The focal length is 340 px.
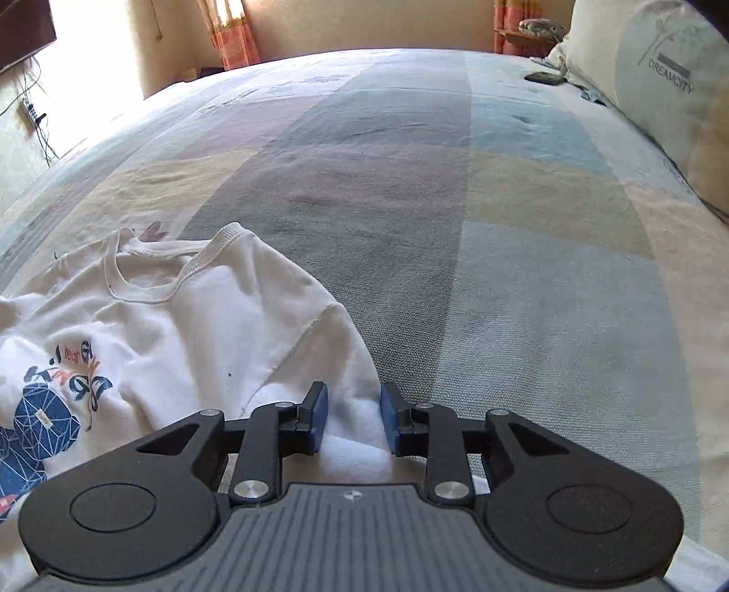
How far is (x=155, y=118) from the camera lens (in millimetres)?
697

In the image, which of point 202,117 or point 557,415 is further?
point 202,117

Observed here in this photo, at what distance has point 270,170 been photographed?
321 mm

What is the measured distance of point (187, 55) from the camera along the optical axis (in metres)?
1.82

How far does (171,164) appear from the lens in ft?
1.33

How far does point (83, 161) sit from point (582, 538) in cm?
104.7

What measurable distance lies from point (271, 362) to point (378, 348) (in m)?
0.06

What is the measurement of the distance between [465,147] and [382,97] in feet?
0.76

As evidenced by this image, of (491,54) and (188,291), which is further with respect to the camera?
(491,54)

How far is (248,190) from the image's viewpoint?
0.990ft

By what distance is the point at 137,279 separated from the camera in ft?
0.81

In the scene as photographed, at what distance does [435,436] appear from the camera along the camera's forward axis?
0.08 metres

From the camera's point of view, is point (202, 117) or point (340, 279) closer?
point (340, 279)

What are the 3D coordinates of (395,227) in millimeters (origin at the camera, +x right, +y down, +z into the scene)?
(31, -62, 238)

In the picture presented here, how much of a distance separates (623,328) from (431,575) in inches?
7.89

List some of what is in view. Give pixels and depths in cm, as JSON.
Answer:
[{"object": "bed", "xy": [455, 191], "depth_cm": 25.8}]

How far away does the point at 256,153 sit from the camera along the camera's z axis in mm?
361

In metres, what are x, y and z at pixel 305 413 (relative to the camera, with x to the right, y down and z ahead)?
(-0.014, 0.030, 0.099)
